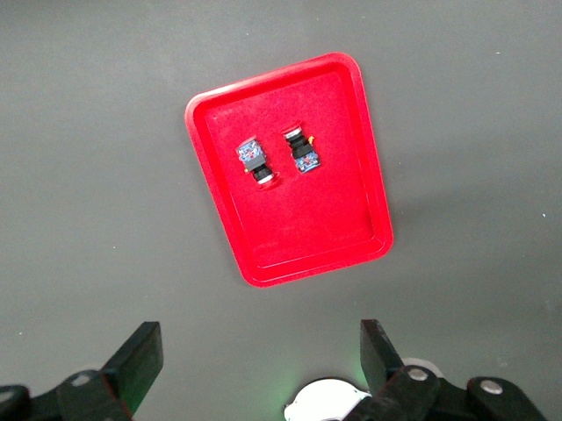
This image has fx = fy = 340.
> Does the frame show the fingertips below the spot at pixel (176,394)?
no
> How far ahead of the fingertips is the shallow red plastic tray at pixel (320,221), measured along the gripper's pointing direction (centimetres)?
about 41.3 cm
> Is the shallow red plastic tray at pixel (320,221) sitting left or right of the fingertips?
right
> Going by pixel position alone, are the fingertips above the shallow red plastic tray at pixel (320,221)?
no
